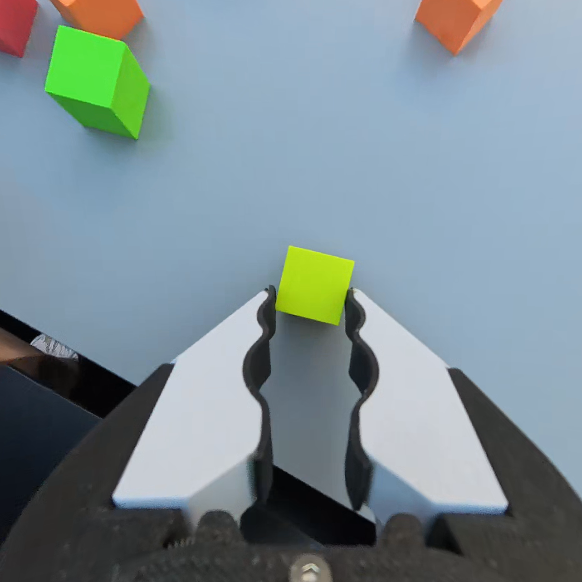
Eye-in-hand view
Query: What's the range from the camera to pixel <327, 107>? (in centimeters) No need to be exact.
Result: Roughly 17 cm.
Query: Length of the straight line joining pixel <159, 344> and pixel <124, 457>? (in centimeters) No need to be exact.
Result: I'd say 10 cm.
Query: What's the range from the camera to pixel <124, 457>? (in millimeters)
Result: It's about 69 mm away.
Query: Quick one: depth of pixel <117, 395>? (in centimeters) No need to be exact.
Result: About 17 cm.
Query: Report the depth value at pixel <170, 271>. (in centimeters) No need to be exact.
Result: The camera is 17 cm from pixel <170, 271>.
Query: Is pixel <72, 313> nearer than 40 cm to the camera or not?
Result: yes
